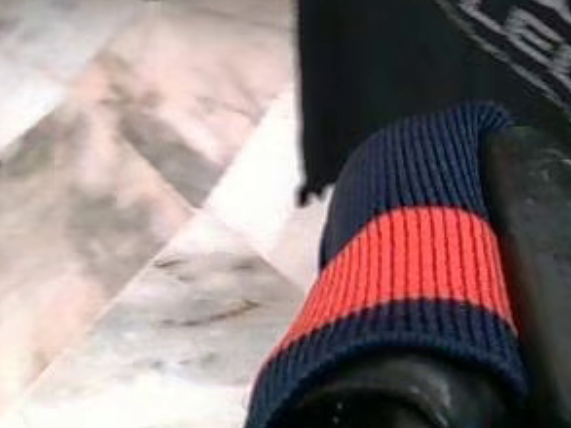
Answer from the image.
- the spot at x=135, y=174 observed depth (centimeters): 106
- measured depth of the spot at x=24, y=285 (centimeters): 99
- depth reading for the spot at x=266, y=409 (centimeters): 7
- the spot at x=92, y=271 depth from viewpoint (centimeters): 99
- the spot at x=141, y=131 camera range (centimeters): 110
